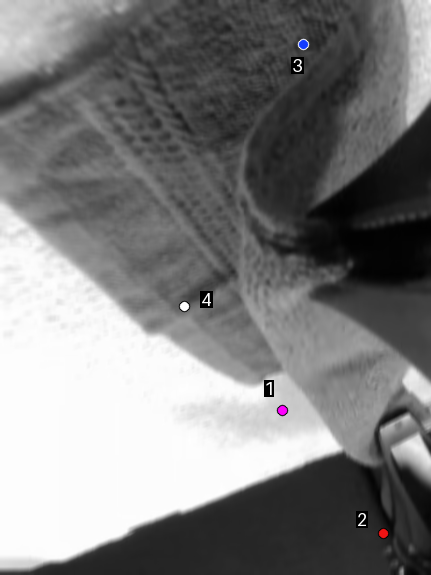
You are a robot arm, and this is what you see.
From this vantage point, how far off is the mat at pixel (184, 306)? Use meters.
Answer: 0.29 meters.
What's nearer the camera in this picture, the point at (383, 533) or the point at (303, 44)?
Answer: The point at (303, 44).
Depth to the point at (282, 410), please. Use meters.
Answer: 0.48 meters.
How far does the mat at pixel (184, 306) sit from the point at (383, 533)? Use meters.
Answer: 0.96 meters.
